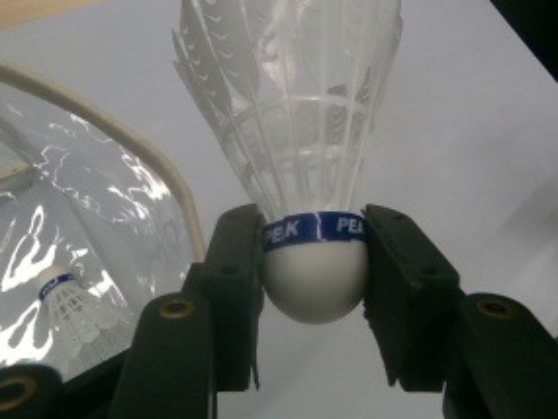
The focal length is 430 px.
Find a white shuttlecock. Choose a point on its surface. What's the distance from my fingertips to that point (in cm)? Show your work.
Where the fingertips would meet: at (307, 243), depth ≈ 11.4 cm
White shuttlecock: at (89, 322), depth ≈ 29.4 cm
Forward = object depth - fingertip depth = 29.4 - 11.4 = 18.0 cm
Right of the fingertips ≈ -13.6 cm
Down from the fingertips ≈ 6.7 cm
Distance = √(forward² + right² + down²) = √(18.0² + (-13.6)² + 6.7²) = 23.5 cm
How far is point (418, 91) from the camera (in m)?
0.458
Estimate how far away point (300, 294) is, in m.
0.085
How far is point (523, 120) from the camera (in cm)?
48.8
